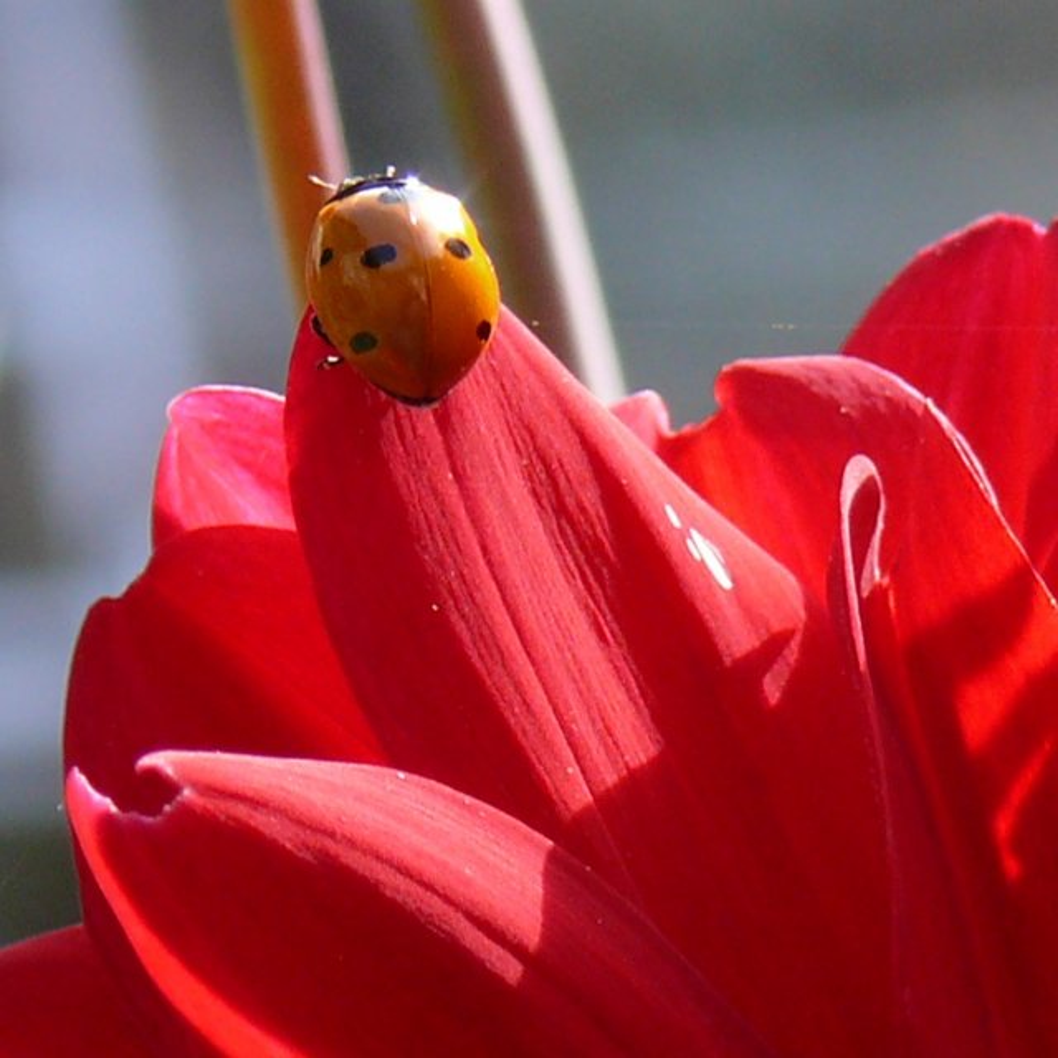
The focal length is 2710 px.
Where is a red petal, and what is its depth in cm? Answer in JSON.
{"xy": [595, 663], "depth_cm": 7.3}
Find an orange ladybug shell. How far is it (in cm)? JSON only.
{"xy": [402, 285], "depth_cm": 8.7}
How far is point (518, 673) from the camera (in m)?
0.07
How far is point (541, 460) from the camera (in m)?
0.07
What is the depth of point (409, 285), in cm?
8.7
